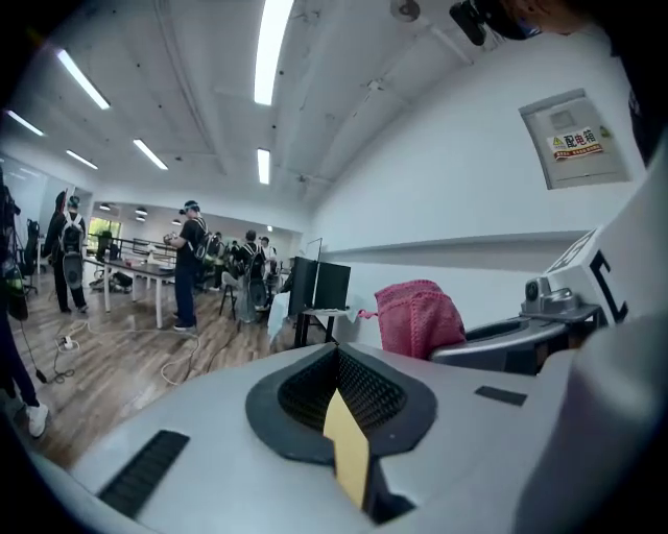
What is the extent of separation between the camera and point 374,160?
1873 millimetres

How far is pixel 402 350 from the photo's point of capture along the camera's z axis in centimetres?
11.4

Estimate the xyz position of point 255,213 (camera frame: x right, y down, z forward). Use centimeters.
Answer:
(-229.1, -149.1, 409.1)

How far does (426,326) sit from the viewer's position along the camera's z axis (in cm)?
11.1

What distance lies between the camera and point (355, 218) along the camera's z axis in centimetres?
210.9

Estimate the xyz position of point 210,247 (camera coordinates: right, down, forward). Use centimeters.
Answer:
(-174.8, -24.8, 185.7)

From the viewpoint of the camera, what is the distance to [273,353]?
1.804 metres

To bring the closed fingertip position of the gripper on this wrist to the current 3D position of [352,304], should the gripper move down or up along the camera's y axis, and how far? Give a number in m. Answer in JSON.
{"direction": "down", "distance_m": 0.463}

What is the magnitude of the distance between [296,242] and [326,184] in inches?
91.84

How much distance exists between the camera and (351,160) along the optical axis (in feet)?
8.269

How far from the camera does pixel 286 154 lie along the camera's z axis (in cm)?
276.3

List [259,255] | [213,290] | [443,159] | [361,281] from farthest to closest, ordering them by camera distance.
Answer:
[213,290]
[259,255]
[361,281]
[443,159]

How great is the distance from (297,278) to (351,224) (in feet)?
4.321

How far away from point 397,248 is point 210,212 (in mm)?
4765

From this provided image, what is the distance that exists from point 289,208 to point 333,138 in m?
2.770

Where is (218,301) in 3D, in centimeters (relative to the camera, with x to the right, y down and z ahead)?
(-271.5, 85.1, 312.5)

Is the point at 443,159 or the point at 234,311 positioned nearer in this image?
the point at 443,159

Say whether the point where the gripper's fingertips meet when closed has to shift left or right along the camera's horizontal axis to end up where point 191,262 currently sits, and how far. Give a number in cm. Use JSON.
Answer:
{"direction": "left", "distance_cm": 198.7}

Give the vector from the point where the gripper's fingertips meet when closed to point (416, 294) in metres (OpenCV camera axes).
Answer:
(0.063, -0.028, 0.018)

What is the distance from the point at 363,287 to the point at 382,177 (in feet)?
4.350

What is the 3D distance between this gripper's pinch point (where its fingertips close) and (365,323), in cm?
174.0

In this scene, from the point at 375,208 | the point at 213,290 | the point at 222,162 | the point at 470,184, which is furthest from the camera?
the point at 213,290

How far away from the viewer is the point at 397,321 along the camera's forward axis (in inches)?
4.91

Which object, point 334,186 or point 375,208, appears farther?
point 334,186

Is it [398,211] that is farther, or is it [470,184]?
[398,211]

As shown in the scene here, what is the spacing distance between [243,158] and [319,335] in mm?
4175

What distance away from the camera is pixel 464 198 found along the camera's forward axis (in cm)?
78.1
